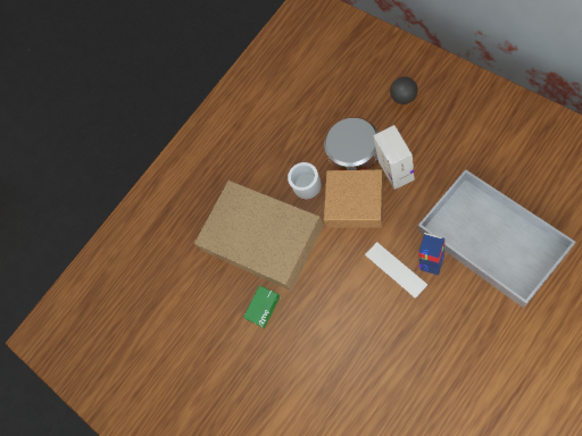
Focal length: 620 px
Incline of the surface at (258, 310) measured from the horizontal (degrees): 0°
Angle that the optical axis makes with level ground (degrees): 66°
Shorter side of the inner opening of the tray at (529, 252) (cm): 10cm
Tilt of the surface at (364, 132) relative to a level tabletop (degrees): 0°
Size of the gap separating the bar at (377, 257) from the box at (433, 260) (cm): 1cm
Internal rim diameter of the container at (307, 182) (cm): 4cm
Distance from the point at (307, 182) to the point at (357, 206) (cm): 10cm
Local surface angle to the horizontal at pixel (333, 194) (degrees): 0°
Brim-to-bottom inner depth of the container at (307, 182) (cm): 3cm
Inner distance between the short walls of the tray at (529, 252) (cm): 17cm
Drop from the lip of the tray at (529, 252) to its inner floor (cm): 3cm
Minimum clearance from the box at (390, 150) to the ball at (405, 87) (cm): 8cm
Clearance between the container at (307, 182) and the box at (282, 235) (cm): 3cm
